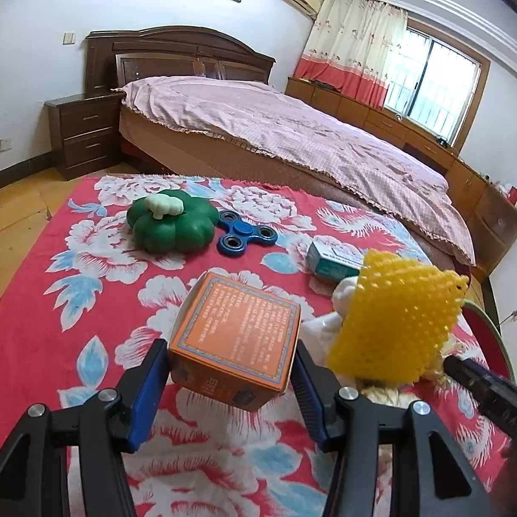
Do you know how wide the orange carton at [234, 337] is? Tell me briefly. Somewhere near 49 millimetres.
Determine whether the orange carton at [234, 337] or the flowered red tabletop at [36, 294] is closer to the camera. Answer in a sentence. The orange carton sits closer.
